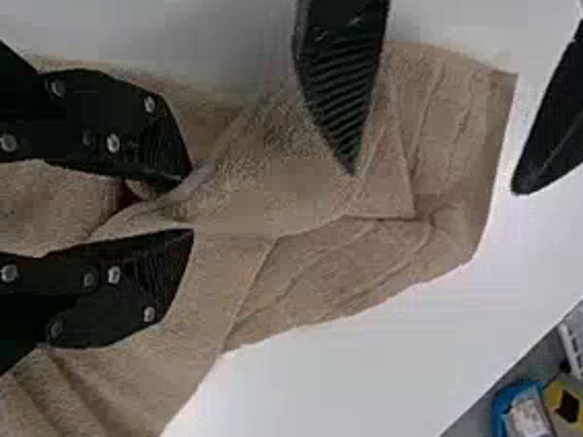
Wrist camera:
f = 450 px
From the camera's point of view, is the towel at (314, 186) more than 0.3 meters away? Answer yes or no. no
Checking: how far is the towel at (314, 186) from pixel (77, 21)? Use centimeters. 14
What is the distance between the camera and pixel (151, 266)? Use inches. 7
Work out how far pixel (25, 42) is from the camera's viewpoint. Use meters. 0.21
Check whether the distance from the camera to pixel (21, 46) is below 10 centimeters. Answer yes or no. no
